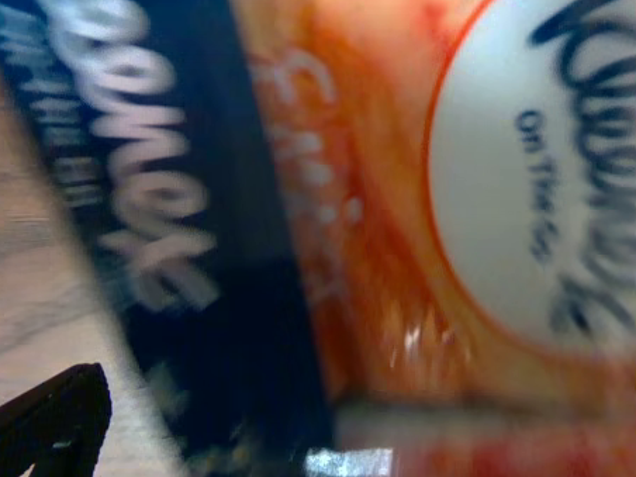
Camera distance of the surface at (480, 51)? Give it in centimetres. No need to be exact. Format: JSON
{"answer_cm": 9}
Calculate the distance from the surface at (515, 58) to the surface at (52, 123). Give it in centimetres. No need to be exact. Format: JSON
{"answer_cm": 10}
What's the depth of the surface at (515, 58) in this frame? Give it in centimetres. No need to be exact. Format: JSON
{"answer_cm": 9}
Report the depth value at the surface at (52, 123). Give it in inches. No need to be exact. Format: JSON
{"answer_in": 4}
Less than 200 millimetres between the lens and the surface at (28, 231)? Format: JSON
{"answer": true}
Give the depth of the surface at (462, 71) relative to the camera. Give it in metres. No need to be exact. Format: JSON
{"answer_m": 0.09}
